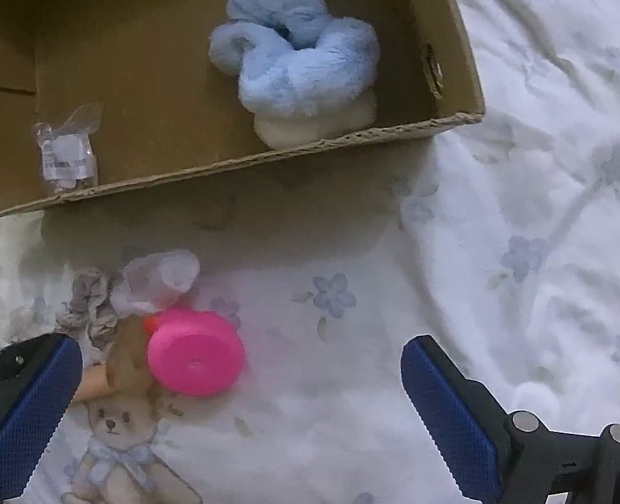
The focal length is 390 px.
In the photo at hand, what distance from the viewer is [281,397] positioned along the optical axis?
0.19 metres

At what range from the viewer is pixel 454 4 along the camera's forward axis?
0.332 ft

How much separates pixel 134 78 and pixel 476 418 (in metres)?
0.26

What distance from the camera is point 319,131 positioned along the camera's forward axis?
0.18 metres

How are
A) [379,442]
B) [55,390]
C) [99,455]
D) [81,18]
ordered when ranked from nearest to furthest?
[55,390] → [379,442] → [99,455] → [81,18]

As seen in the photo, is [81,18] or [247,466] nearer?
[247,466]

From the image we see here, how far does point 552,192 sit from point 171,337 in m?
0.20

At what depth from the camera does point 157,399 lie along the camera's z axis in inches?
7.90

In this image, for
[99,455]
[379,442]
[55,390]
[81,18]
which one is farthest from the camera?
[81,18]

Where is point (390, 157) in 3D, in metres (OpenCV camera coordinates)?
(0.044, -0.049, 0.202)

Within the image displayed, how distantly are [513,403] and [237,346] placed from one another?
138mm

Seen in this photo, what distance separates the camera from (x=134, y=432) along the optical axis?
7.81 inches

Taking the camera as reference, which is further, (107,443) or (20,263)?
(20,263)

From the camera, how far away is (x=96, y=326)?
0.20 metres

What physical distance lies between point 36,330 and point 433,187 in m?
0.28

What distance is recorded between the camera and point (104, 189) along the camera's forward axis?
0.14m

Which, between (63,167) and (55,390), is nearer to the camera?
(55,390)

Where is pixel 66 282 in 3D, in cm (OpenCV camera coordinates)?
(-16.4, 2.3, 22.9)

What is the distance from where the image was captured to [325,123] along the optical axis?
179 millimetres

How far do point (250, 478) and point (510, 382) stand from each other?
0.14 m

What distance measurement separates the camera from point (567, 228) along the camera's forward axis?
169 mm

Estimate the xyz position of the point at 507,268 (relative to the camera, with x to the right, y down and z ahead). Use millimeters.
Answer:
(97, 9, 175)

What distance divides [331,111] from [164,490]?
225mm
